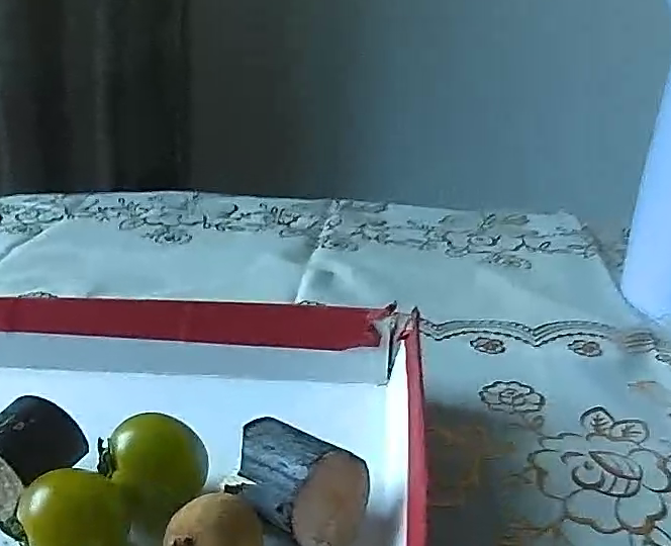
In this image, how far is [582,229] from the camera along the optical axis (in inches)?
23.30

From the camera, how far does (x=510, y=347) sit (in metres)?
0.384

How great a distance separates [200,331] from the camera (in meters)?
0.324

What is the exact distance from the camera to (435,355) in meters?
0.371

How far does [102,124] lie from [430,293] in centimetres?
94.5

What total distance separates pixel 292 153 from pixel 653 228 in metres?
0.878

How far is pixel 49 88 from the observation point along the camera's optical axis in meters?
1.137

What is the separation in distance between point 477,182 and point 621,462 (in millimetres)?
897

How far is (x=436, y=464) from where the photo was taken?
0.280 metres

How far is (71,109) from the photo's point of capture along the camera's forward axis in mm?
1188

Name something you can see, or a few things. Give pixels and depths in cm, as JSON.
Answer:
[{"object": "longan", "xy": [213, 542], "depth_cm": 19.7}]

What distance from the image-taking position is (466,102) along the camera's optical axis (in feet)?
3.666

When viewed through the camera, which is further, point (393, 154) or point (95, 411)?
point (393, 154)

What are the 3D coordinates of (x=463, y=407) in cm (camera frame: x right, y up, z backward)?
(5.6, -5.8, -32.4)

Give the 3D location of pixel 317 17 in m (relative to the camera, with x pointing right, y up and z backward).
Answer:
(-0.030, 0.415, -1.180)

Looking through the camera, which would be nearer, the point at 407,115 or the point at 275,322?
the point at 275,322

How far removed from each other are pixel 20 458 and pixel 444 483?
0.150m

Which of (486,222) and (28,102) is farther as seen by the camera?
(28,102)
